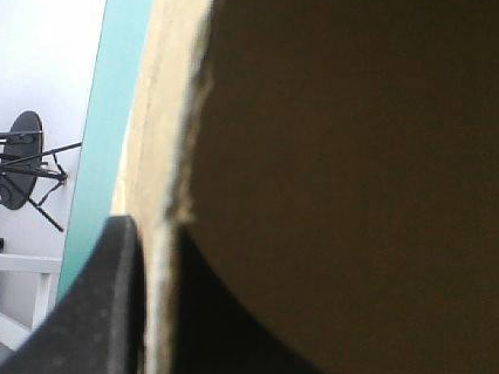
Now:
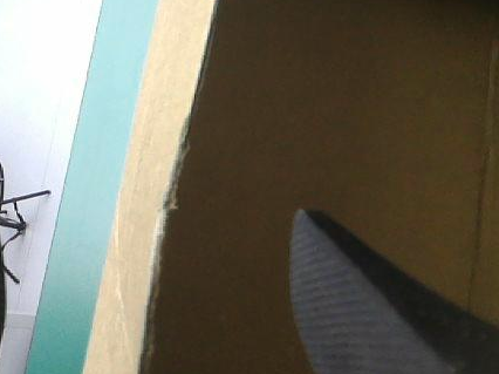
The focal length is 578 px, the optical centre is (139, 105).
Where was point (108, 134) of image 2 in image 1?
[117, 78]
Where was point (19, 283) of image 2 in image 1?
[63, 231]
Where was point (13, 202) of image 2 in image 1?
[52, 153]
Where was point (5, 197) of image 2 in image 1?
[44, 149]
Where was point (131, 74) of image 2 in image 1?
[140, 10]
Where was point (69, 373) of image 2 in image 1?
hidden
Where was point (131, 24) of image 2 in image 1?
out of view
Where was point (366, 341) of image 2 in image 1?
on the gripper
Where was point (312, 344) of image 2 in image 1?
on the gripper
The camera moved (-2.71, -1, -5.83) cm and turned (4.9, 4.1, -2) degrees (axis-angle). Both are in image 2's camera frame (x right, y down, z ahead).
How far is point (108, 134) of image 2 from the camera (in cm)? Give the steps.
Match in image 1: (117, 78)
Lens distortion: small
Corrected for the turn = (117, 78) rotated by (-4.9, -4.1, 2) degrees = (75, 126)
Disparity in x = 75 - 108 = -33 px
Pixels from centre = 75 - 139 = -64 px
Depth = (focal length × move right - pixels from centre × move ahead) / disparity = (578 × (-2.71) - (-64) × (-5.83)) / (-33) = (-1566.38 - 373.12) / (-33) = -1939.5 / (-33) = 58.8 cm
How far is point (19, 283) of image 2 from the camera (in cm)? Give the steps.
Match in image 1: (63, 231)
Lens distortion: small
Corrected for the turn = (63, 231) rotated by (-4.9, -4.1, 2) degrees = (13, 282)
Disparity in x = 13 - 19 = -6 px, too small to triangulate
Depth by eye ≈ 301.8 cm
